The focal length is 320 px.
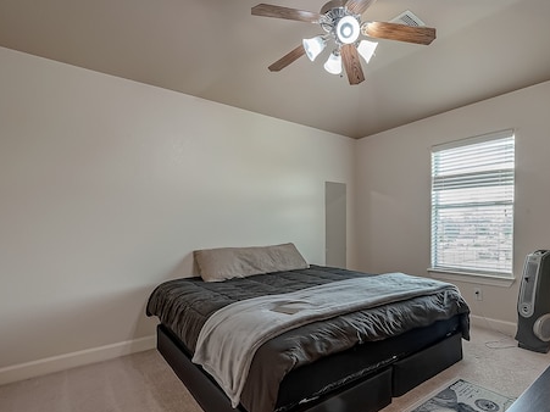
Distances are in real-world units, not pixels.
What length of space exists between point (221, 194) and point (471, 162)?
2.94 meters

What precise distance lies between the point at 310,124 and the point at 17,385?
3932 mm

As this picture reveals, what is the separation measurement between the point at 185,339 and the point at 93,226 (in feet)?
4.88

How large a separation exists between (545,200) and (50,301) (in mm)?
4584

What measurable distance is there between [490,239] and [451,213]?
21.2 inches

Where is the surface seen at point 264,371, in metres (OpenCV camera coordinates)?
(-0.04, 0.80, 1.55)

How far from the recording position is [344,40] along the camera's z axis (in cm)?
202

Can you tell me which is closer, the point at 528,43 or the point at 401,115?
the point at 528,43

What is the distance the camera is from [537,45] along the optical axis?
2479mm

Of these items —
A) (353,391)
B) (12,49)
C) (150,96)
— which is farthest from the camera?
(150,96)

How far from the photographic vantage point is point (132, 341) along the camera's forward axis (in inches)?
127

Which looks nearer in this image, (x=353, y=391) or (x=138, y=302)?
(x=353, y=391)

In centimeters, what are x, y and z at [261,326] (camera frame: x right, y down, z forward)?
(-6, 67, 178)

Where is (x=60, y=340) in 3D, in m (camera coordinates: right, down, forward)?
(-1.77, 1.14, 2.96)

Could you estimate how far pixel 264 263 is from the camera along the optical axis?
3681mm

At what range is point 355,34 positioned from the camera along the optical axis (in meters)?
1.99

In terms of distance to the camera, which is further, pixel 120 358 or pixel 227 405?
pixel 120 358

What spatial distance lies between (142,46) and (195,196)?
1.48 metres

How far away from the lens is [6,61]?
2879mm

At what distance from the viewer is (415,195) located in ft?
13.2

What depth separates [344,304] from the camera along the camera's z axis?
6.82 ft

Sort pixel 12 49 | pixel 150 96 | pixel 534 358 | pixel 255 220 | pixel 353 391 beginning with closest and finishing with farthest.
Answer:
pixel 353 391, pixel 534 358, pixel 12 49, pixel 150 96, pixel 255 220

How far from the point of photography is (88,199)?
3.12 meters
